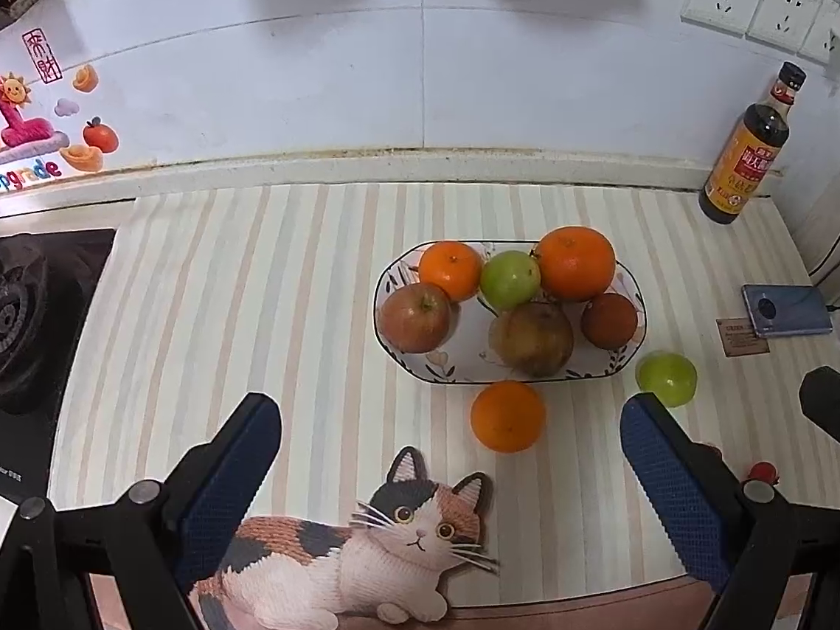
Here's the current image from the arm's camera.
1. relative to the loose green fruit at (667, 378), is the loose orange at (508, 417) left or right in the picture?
Left.
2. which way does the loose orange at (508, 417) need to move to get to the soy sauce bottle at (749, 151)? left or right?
Right.
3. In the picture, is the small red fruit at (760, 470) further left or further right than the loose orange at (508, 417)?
Right.
